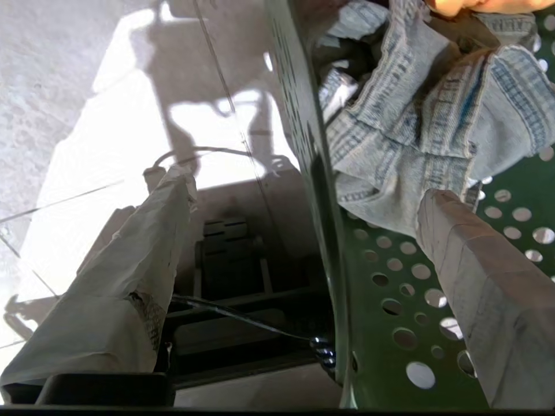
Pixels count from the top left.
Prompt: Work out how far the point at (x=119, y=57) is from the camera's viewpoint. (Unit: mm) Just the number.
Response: 419

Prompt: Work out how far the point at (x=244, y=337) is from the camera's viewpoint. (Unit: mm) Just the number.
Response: 316

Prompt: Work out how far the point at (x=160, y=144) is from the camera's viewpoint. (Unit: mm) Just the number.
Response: 477

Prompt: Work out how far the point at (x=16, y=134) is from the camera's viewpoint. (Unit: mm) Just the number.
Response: 434

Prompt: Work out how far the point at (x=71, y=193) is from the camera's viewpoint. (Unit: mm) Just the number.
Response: 481

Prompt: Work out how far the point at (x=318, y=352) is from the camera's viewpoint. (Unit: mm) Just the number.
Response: 287

